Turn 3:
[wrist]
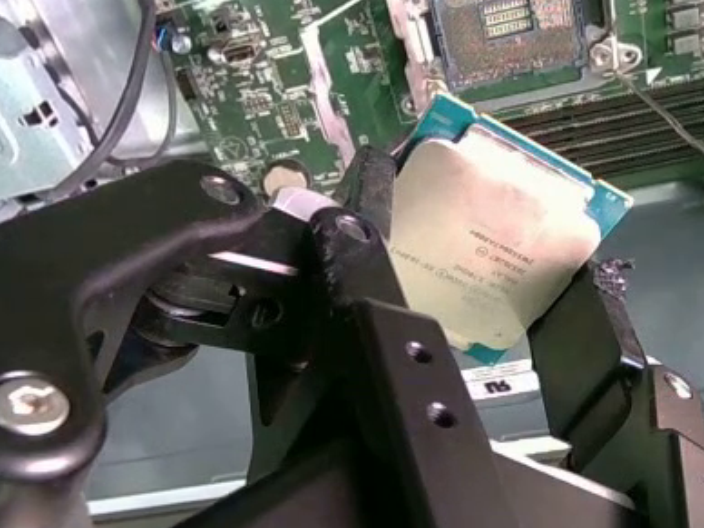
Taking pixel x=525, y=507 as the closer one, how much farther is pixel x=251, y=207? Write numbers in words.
one inch
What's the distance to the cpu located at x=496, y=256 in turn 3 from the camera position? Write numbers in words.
six inches
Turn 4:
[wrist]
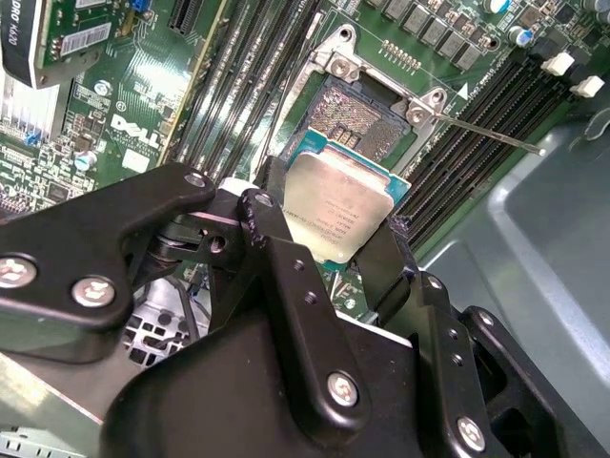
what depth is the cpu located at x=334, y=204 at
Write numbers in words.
six inches
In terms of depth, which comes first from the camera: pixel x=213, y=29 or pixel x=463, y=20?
pixel x=213, y=29
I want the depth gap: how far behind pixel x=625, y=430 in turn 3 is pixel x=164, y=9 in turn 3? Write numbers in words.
eight inches
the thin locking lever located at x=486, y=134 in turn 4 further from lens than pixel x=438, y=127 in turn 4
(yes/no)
no
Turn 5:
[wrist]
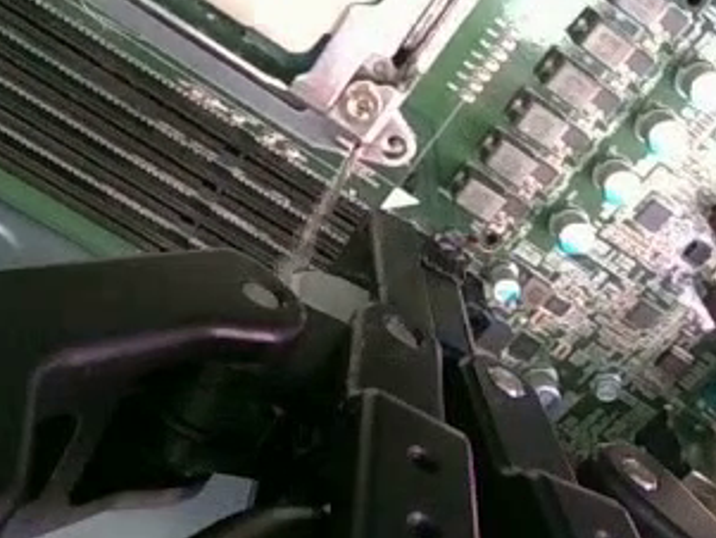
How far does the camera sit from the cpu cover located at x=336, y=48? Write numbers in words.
eight inches
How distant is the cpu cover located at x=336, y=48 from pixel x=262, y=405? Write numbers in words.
four inches
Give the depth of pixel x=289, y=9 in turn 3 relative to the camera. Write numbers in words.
twelve inches
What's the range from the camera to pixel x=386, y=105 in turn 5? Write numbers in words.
eight inches
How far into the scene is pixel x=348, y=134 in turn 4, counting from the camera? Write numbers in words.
eight inches
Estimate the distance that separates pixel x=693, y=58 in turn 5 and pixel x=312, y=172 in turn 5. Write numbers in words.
three inches
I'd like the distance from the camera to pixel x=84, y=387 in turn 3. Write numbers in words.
three inches
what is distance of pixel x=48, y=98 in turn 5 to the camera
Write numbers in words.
eight inches
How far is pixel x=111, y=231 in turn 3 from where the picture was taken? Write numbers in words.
four inches
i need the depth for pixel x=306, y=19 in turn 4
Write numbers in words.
seven inches
